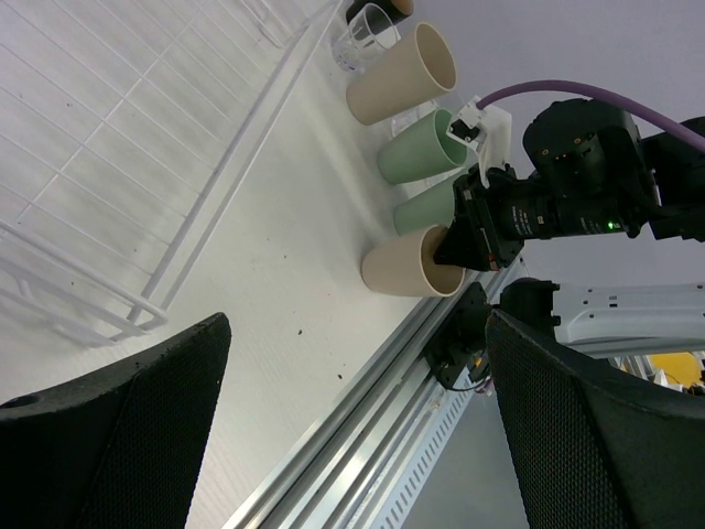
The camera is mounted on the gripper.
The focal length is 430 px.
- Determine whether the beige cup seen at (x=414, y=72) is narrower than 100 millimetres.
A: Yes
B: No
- A
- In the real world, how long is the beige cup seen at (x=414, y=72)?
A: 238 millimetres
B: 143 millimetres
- B
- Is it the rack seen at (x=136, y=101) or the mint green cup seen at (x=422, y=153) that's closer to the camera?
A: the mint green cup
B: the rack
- B
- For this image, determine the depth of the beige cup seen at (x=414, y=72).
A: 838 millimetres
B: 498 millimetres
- B
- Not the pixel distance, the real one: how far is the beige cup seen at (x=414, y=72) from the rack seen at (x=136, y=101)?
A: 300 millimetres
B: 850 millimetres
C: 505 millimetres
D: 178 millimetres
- A
